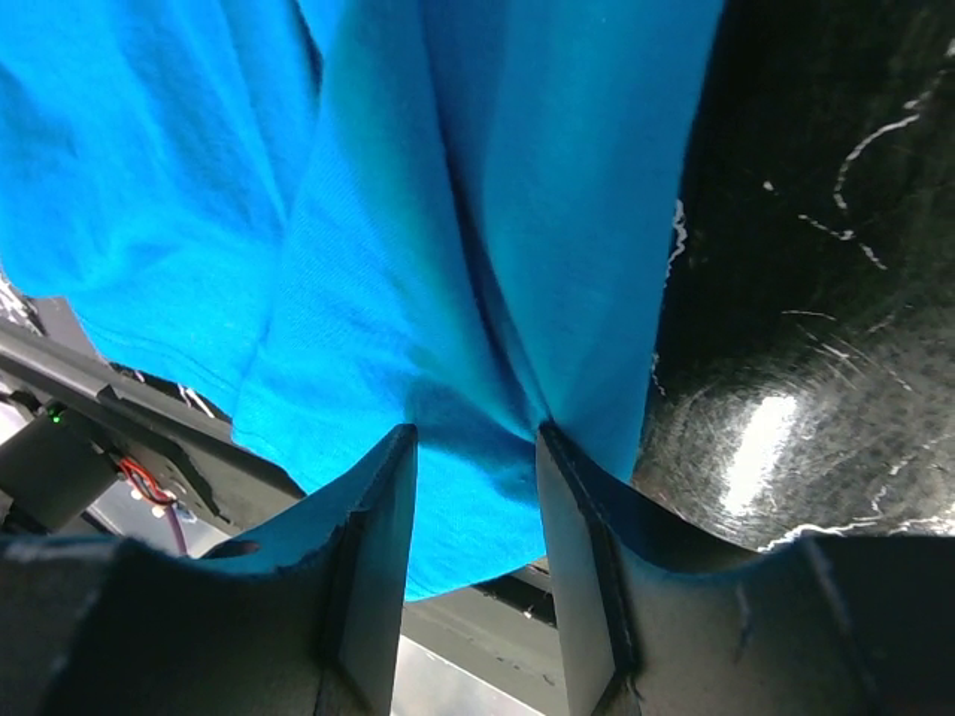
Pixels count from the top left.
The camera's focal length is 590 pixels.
[request] To grab the cloth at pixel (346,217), do I steer left or right?
[reply] left
[request] Guess how far the cloth is from the lens. Report lengths in millimeters. Just the number.
[reply] 117
